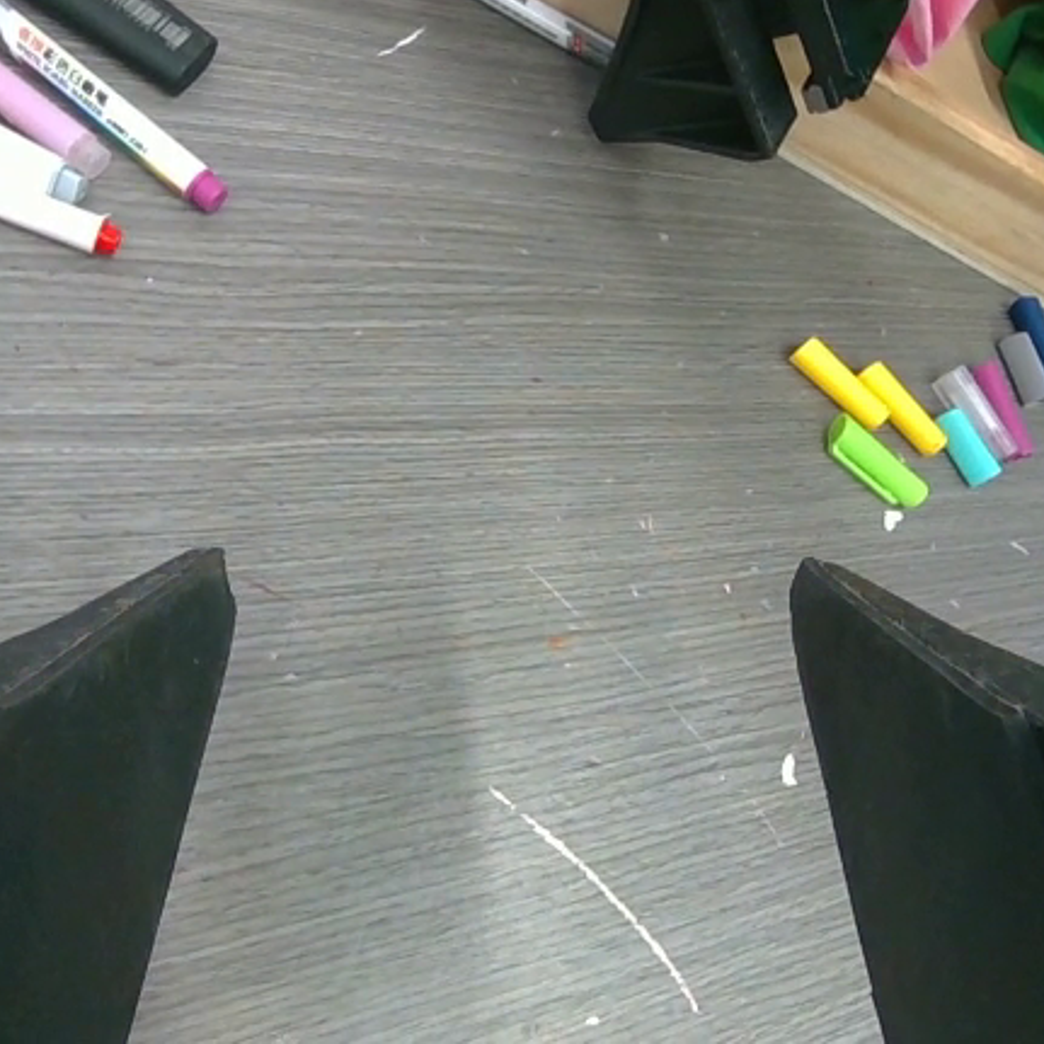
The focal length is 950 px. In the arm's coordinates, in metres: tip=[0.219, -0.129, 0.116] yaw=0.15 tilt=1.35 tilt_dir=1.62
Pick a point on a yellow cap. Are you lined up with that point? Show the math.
Yellow cap: at (907, 415)
Going straight down, the gripper lands at: (335, 699)
Offset right in the picture ≈ 0.200 m
Offset up in the picture ≈ 0.121 m
Picture right, in the arm's axes = (cos(yaw), sin(yaw)) = (cos(0.15), sin(0.15)) = (0.989, 0.149)
Picture up, in the arm's axes = (-sin(yaw), cos(yaw)) = (-0.149, 0.989)
Move = offset right × picture right + offset up × picture up = 0.200 × (0.989, 0.149) + 0.121 × (-0.149, 0.989) = (0.180, 0.149) m
New position = tip + move = (0.219, -0.129) + (0.180, 0.149) = (0.399, 0.020) m
Length of the move = √(0.180² + 0.149²) = 0.234 m
Lined up (within 0.02 m)? 0.234 ≥ 0.02, so no
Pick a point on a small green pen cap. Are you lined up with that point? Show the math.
Small green pen cap: at (853, 449)
Going straight down, the gripper lands at: (335, 699)
Offset right in the picture ≈ 0.173 m
Offset up in the picture ≈ 0.102 m
Picture right, in the arm's axes = (cos(yaw), sin(yaw)) = (cos(0.15), sin(0.15)) = (0.989, 0.149)
Picture up, in the arm's axes = (-sin(yaw), cos(yaw)) = (-0.149, 0.989)
Move = offset right × picture right + offset up × picture up = 0.173 × (0.989, 0.149) + 0.102 × (-0.149, 0.989) = (0.156, 0.127) m
New position = tip + move = (0.219, -0.129) + (0.156, 0.127) = (0.375, -0.002) m
Length of the move = √(0.156² + 0.127²) = 0.201 m
Lined up (within 0.02 m)? 0.201 ≥ 0.02, so no
